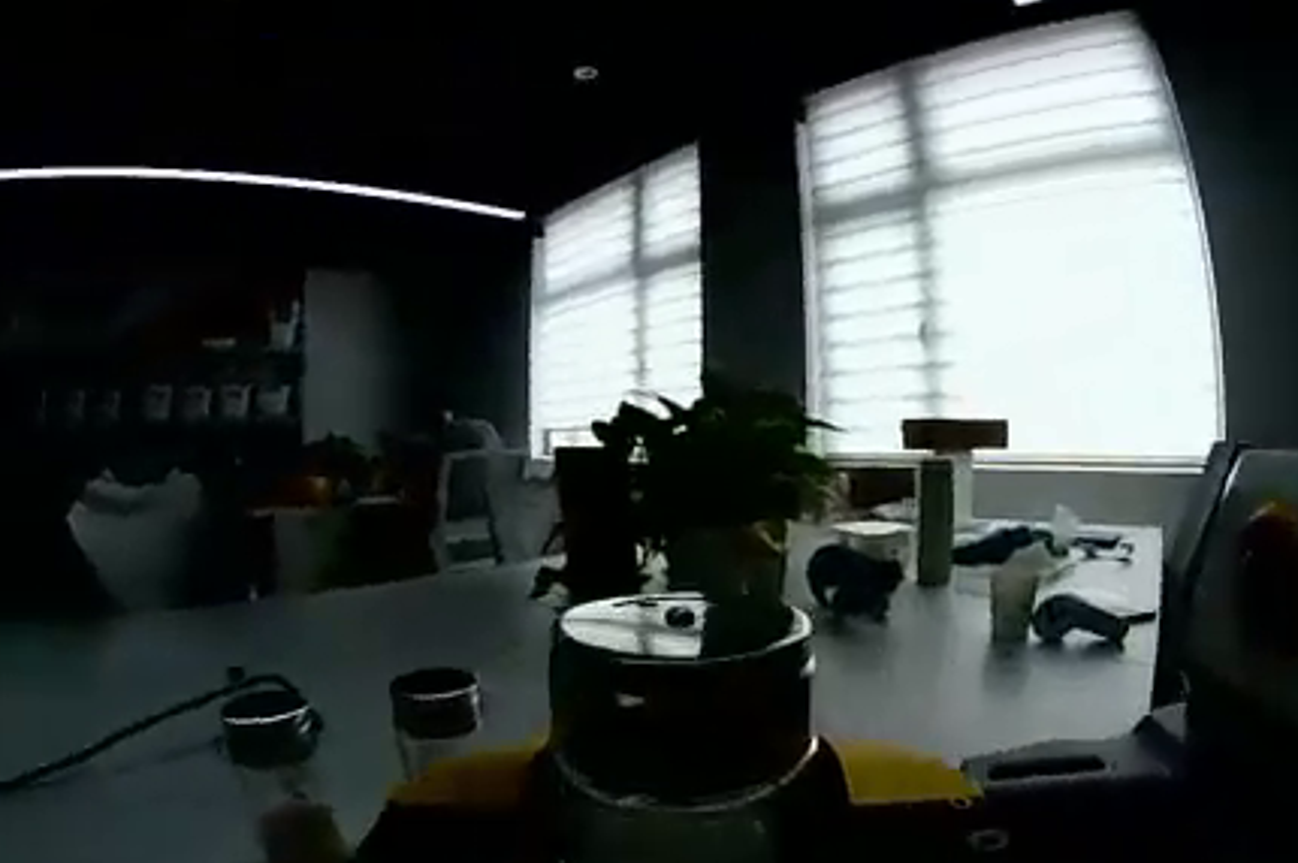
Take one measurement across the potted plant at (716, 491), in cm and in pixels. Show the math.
Actual size ~ 29.5 cm
Edge pixels: (634, 527), (809, 453)
Size in pixels = sqrt((809 - 634)**2 + (527 - 453)**2) = 190 px
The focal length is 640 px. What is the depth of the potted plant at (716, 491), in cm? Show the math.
Distance from the camera = focal length * actual size / size in pixels = 640 * 29.5 / 190 = 99.4 cm
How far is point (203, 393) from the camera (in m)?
3.583
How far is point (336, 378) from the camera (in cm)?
432.8
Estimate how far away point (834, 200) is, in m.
2.583
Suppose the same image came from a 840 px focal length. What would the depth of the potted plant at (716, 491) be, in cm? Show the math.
Distance from the camera = focal length * actual size / size in pixels = 840 * 29.5 / 190 = 130.4 cm
